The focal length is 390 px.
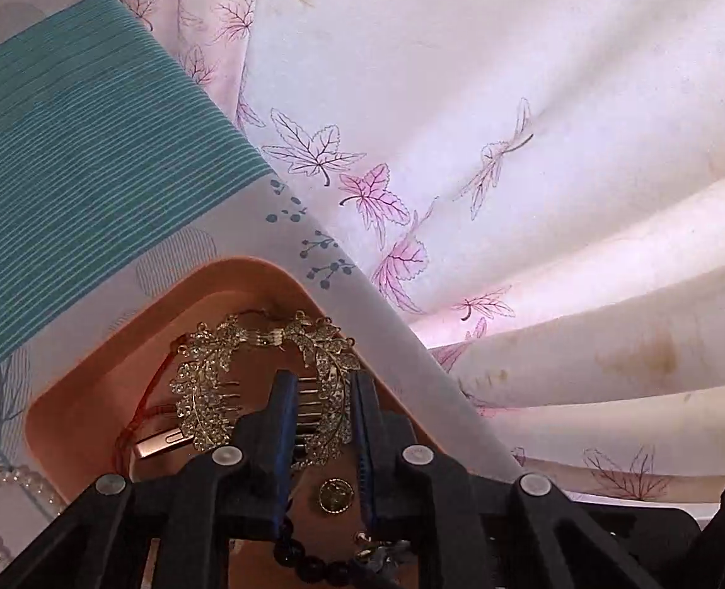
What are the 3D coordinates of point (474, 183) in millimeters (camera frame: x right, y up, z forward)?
(75, 72, 242)

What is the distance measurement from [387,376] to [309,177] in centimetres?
27.3

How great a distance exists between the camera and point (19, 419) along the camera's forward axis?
12.5 cm

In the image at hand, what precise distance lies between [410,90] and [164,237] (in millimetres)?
198

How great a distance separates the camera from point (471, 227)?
25.2 cm

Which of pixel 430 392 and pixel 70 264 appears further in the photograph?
pixel 430 392

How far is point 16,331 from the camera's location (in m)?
0.134

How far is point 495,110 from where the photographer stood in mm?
227

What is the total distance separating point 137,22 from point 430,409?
32.9 centimetres

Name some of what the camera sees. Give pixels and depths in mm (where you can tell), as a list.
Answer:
- gold coin charm [335, 496]: 175 mm
- gold leaf hair comb [218, 380]: 143 mm
- pink tray [84, 384]

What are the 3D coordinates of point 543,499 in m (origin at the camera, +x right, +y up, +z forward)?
(0.038, -0.043, 0.066)

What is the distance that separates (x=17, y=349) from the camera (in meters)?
0.133

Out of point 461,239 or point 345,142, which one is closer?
point 461,239

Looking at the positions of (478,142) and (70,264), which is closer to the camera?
(70,264)

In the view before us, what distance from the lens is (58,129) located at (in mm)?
160

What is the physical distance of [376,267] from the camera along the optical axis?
0.392 metres

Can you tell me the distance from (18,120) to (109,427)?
0.195 m

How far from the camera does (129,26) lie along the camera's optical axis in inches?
7.44
